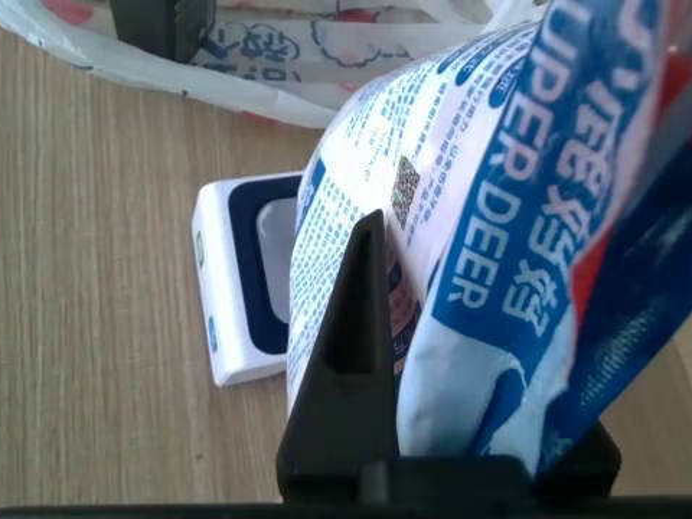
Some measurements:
[INFO] the point at [222, 330] distance from lens: 22.3 cm.
[INFO] depth order the point at [152, 264] vs the point at [424, 392] - farther: The point at [152, 264].
[INFO] the point at [92, 335] range from camera: 25.0 cm.
[INFO] range to the point at [376, 316]: 8.7 cm.
[INFO] distance camera to the point at [124, 65]: 24.2 cm.
[INFO] the point at [376, 316] ↔ the point at [92, 335] distance: 21.5 cm.
